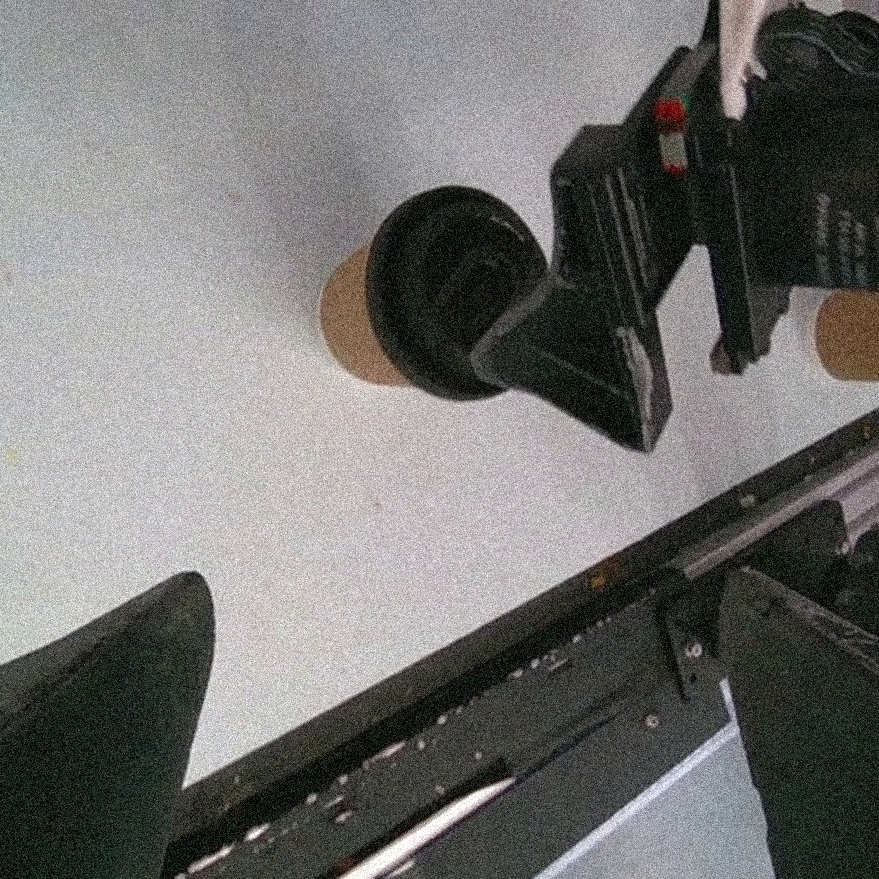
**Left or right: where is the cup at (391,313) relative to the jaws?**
Left

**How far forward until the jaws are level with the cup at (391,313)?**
~190 millimeters

